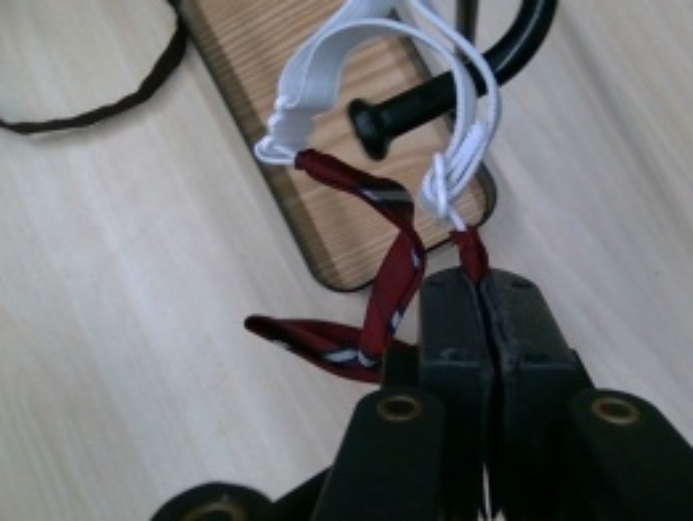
> Let me know the depth of the surface at (614, 299). (in centimetres)
The surface at (614, 299) lies at roughly 29.1 centimetres from the camera.
> Is distance camera to the surface at (62, 277) smaller than 13 centimetres? Return a boolean.
false
> Which of the surface at (452, 357) and the surface at (203, 51) is the camera farther from?
Of the surface at (452, 357) and the surface at (203, 51), the more distant from the viewpoint is the surface at (203, 51).
> Check: the surface at (205, 392) nearer than 20 centimetres to camera? Return a boolean.
false
> Could you estimate how far the surface at (343, 307) is from the camera (centimetres)?
The picture puts the surface at (343, 307) at a depth of 30.5 centimetres.
> Say the depth of the surface at (197, 166). (in centimetres)
The surface at (197, 166) has a depth from the camera of 32.2 centimetres.
